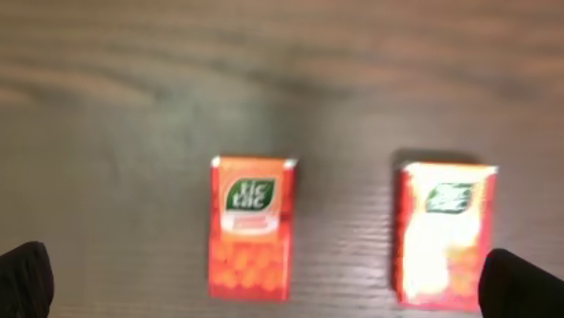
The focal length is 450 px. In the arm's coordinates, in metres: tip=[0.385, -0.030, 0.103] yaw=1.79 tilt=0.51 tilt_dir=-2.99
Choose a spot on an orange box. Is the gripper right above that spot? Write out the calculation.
Orange box: at (252, 179)
Going straight down, the gripper lands at: (262, 201)
Offset right in the picture ≈ -0.004 m
Offset up in the picture ≈ 0.009 m
Picture right, in the arm's axes = (cos(yaw), sin(yaw)) = (cos(1.79), sin(1.79)) = (-0.217, 0.976)
Picture up, in the arm's axes = (-sin(yaw), cos(yaw)) = (-0.976, -0.217)
Move = offset right × picture right + offset up × picture up = -0.004 × (-0.217, 0.976) + 0.009 × (-0.976, -0.217) = (-0.008, -0.006) m
Target = tip + move = (0.385, -0.030) + (-0.008, -0.006) = (0.377, -0.036) m
Distance to move = √((-0.008)² + (-0.006)²) = 0.010 m
Lined up (within 0.02 m)? 0.010 < 0.02, so yes
